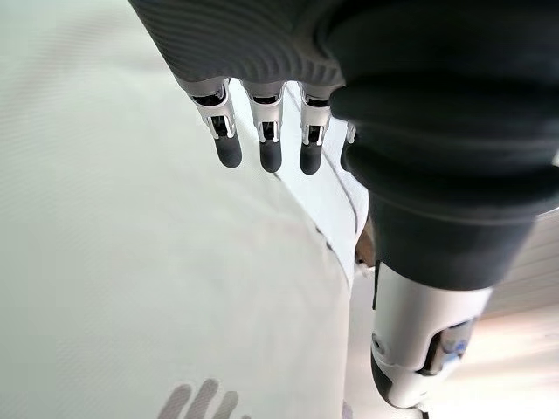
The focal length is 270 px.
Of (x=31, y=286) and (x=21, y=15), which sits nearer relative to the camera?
(x=31, y=286)

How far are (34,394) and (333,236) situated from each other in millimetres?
523

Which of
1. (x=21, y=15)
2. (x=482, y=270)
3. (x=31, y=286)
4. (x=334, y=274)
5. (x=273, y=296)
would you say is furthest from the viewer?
(x=334, y=274)

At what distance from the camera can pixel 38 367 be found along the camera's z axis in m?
0.18

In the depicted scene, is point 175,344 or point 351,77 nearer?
point 351,77

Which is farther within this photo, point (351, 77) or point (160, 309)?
point (160, 309)

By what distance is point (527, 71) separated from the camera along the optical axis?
0.04 meters

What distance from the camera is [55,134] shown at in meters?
0.22

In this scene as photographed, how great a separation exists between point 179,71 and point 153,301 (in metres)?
0.21

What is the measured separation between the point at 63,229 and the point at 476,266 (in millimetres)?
253

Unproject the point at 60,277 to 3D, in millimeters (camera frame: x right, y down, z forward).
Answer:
(-162, 38, 194)

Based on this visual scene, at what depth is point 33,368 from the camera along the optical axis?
17.4cm

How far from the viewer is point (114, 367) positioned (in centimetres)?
20.2

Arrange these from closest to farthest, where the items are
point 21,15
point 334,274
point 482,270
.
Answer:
point 482,270 < point 21,15 < point 334,274

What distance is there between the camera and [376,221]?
62 mm

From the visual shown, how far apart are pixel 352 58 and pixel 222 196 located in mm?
315

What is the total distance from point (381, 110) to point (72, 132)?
0.28 m

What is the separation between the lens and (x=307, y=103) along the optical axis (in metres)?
0.13

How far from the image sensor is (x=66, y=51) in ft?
0.82

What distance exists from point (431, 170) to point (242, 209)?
0.34 m

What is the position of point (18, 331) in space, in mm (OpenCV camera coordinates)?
(-174, 69, 174)

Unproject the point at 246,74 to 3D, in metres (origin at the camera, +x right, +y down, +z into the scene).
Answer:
(-0.012, -0.043, 0.078)

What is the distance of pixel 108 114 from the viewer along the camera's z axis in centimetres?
26.4
